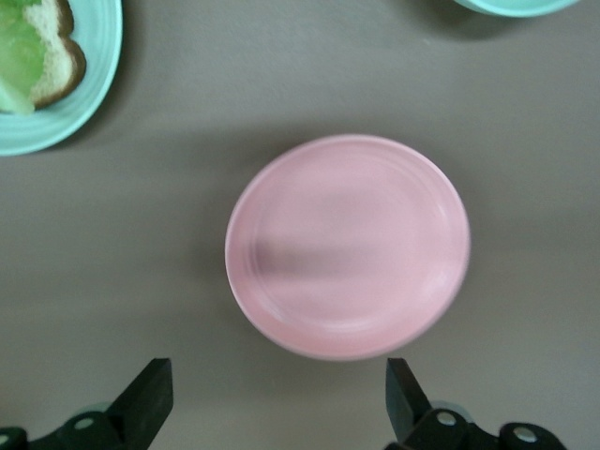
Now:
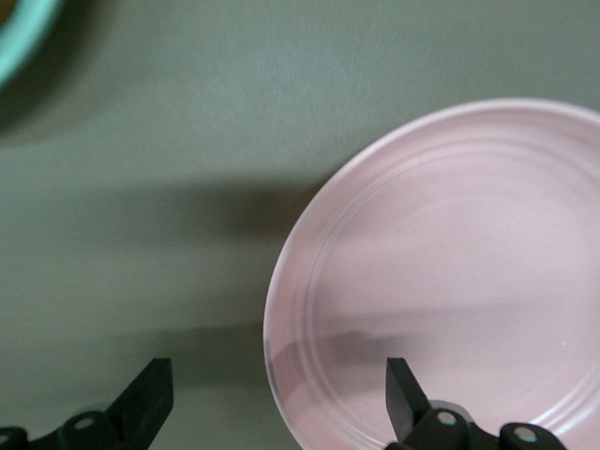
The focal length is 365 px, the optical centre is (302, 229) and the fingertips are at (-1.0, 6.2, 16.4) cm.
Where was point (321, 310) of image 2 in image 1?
[262, 232]
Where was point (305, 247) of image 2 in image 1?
[256, 198]
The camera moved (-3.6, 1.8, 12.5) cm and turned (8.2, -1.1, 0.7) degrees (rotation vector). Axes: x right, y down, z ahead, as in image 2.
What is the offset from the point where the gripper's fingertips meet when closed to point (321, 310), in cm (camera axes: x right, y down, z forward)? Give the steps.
Same point in image 1: (262, 232)
Lens distortion: small
Corrected for the turn = (262, 232) rotated by (-8.2, 1.1, -0.7) degrees = (269, 285)
Parallax in x = 269 - 321 = -52 px
Pixels from centre = 269 - 302 = -33 px
Depth = (focal length · move right - pixels from centre · move ahead) / parallax = (365 · (-3.6) - (-33) · 12.5) / (-52) = (-1314 - (-412.5)) / (-52) = -901.5 / (-52) = 17.3 cm
Right of the camera = (x - centre x) · depth / focal length = (321 - 302) · 17.3 / 365 = 0.9 cm
Down from the camera = (y - centre y) · depth / focal length = (310 - 229) · 17.3 / 365 = 3.8 cm
Offset = (right, down, depth) - fingertips = (0.9, 3.8, 17.3) - (-1.0, 6.2, 16.4) = (1.9, -2.4, 0.9) cm
Would closing now pinch that exact spot? no
